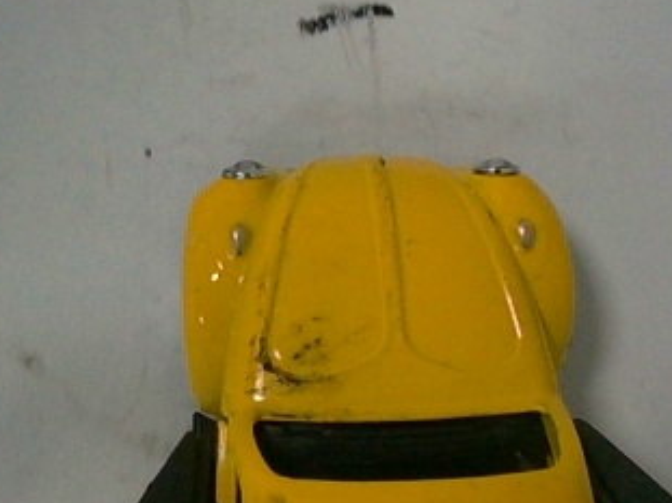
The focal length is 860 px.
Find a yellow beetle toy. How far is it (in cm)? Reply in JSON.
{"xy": [392, 445], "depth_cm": 8.6}
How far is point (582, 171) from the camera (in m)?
0.13
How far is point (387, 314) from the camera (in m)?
0.09
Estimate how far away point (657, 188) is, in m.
0.13
